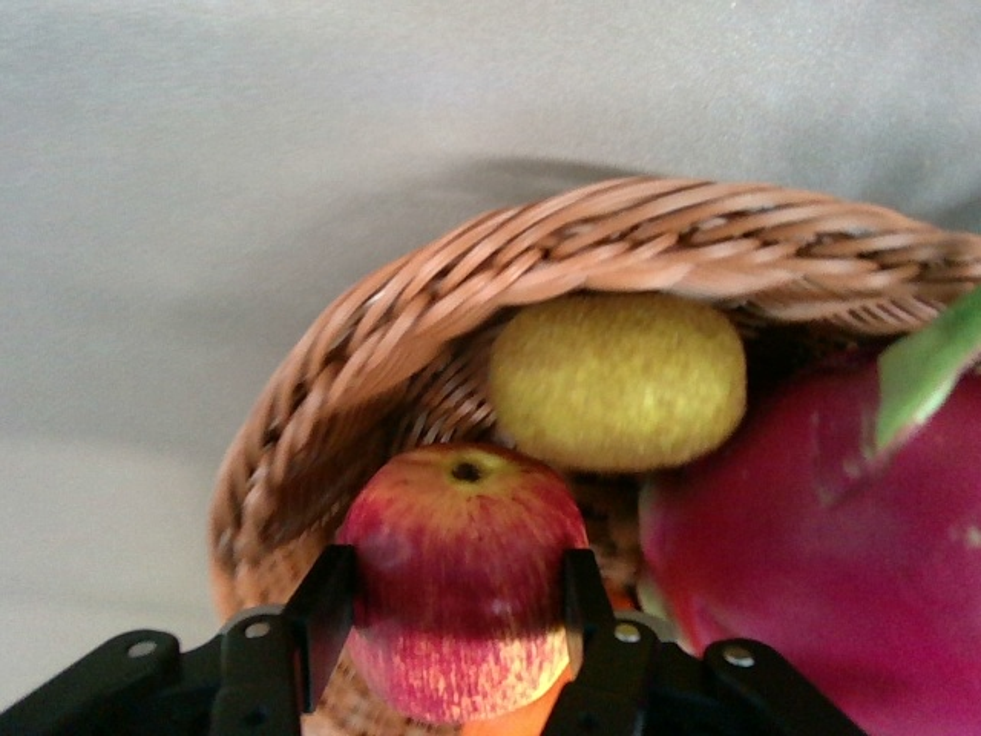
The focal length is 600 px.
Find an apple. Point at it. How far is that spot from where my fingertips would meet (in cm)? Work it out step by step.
Where the fingertips would meet: at (458, 599), depth ≈ 16.4 cm
Apple: at (462, 529), depth ≈ 14.2 cm
Forward = object depth − fingertip depth = 14.2 − 16.4 = -2.2 cm
Right of the fingertips ≈ 0.2 cm
Down from the fingertips ≈ -2.5 cm
Straight-line distance = √(forward² + right² + down²) = √((-2.2)² + 0.2² + (-2.5)²) = 3.3 cm
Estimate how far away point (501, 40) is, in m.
0.16
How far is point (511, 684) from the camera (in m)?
0.14
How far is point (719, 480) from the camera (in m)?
0.15
